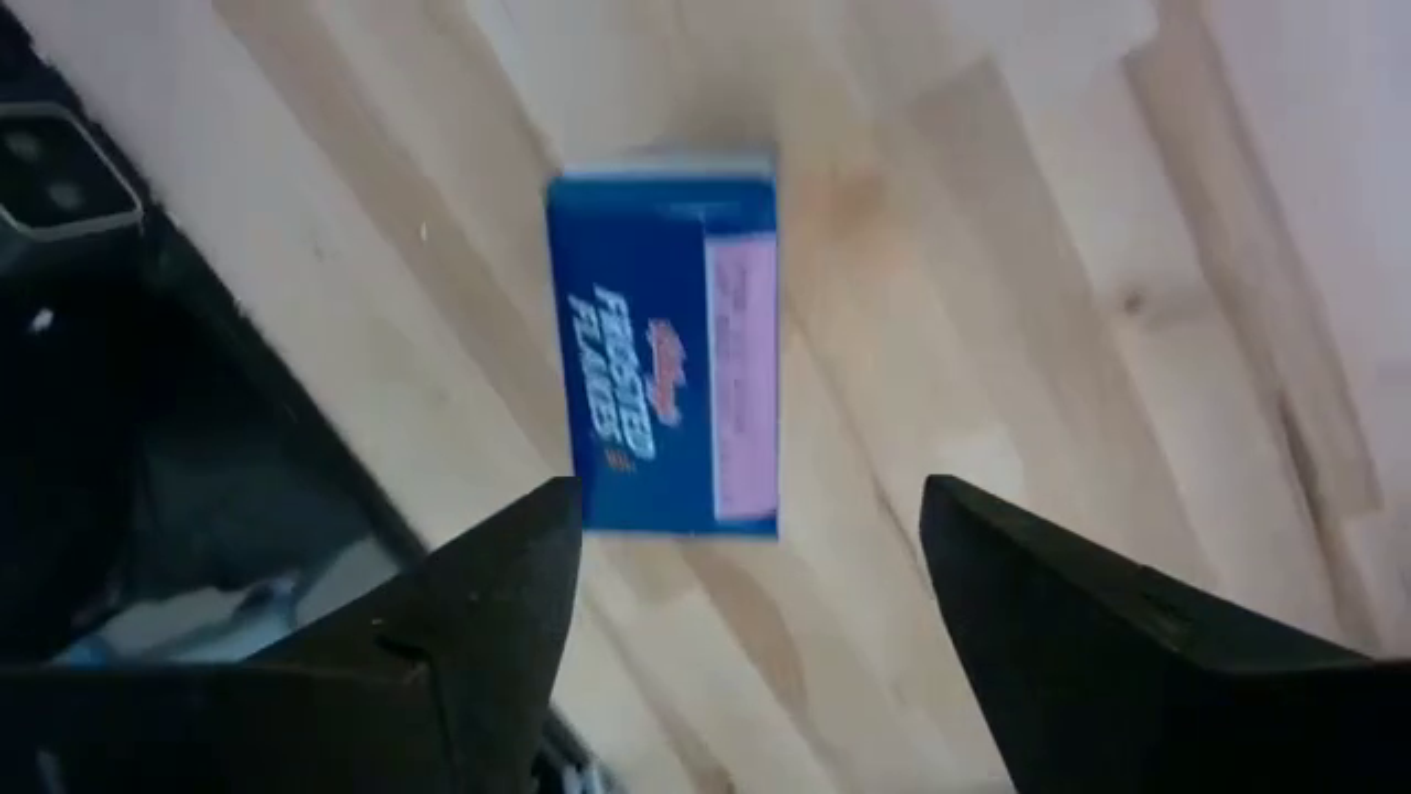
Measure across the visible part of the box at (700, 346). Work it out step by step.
True size ~ 3.9 cm
Opposite edges: (563, 346), (777, 346)
Apparent size = 777 - 563 = 214 px
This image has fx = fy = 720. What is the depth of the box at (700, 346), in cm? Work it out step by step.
Depth = focal length * true size / apparent size = 720 * 3.9 / 214 = 13.1 cm
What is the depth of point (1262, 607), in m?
0.267
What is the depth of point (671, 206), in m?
0.121
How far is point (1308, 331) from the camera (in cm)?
22.9
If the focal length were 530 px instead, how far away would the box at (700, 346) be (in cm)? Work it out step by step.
Depth = focal length * true size / apparent size = 530 * 3.9 / 214 = 9.7 cm
